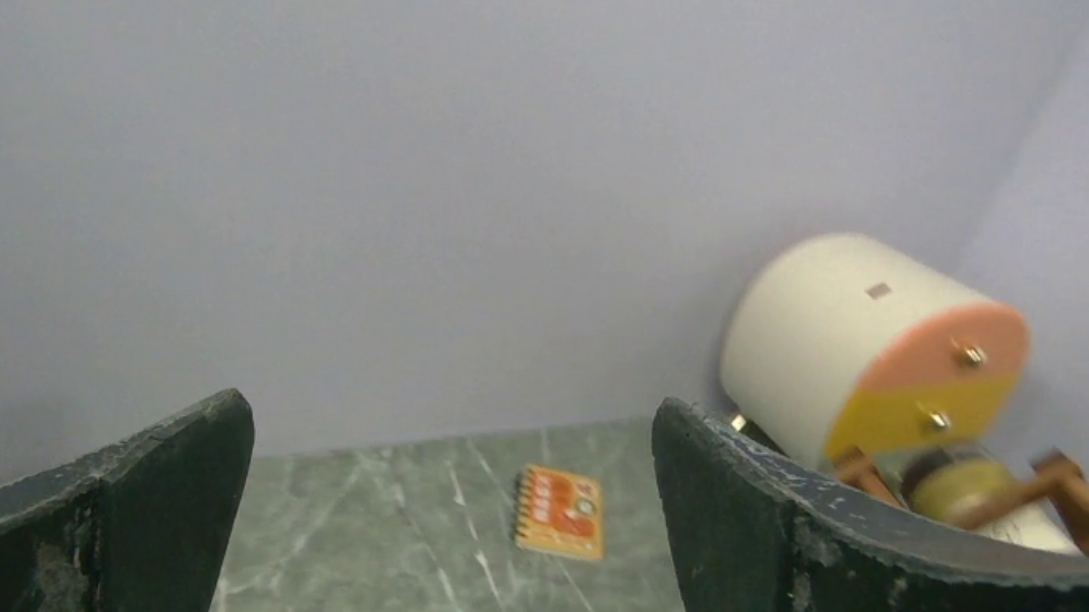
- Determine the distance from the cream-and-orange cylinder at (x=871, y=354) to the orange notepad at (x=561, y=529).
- about 32.1 centimeters
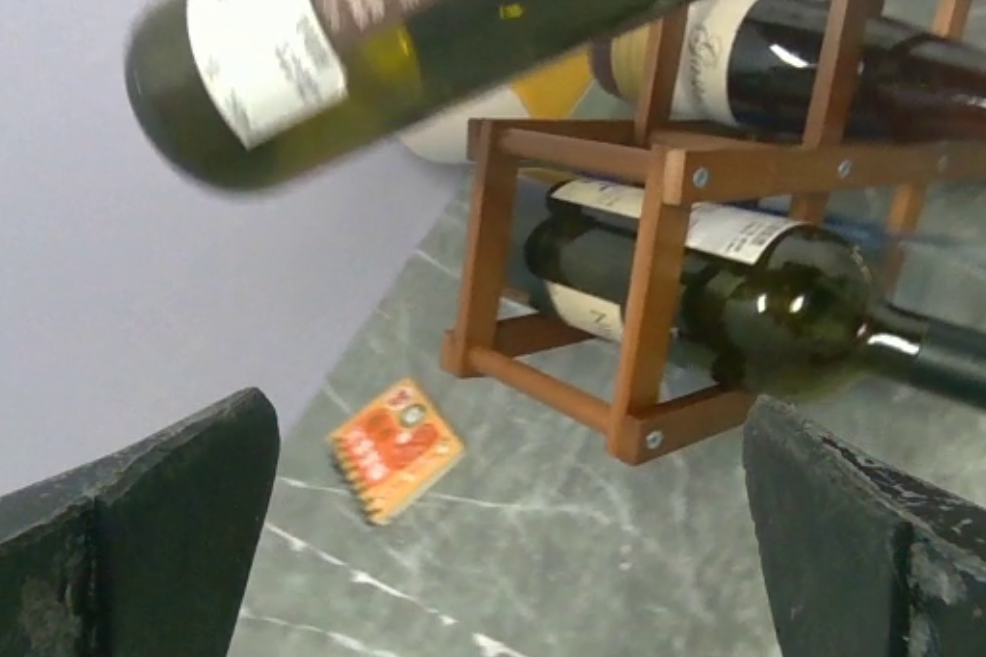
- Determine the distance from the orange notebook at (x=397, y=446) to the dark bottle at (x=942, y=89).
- about 41.5 centimeters
